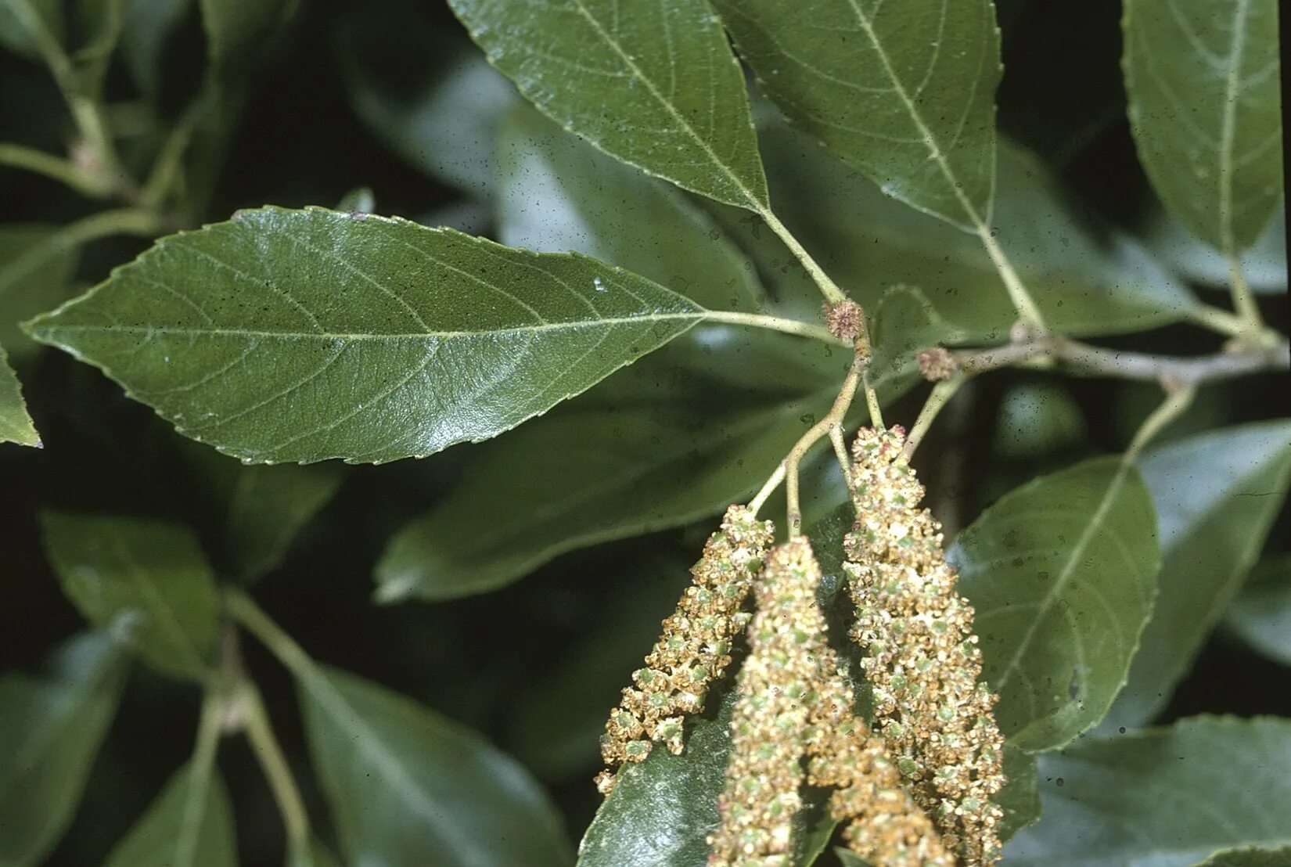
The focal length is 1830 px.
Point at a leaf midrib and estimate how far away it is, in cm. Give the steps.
Pixel: (357, 336)
Edges: (31, 330), (703, 315)
Size in the image = sqrt((703 - 31)^2 + (330 - 315)^2) = 672 px
Actual size: about 7.3 cm
Distance from the camera = focal length * actual size / size in the image = 1830 * 7.3 / 672 = 19.9 cm
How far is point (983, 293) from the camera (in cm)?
23.6
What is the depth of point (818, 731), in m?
0.176
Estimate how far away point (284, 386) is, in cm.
19.0
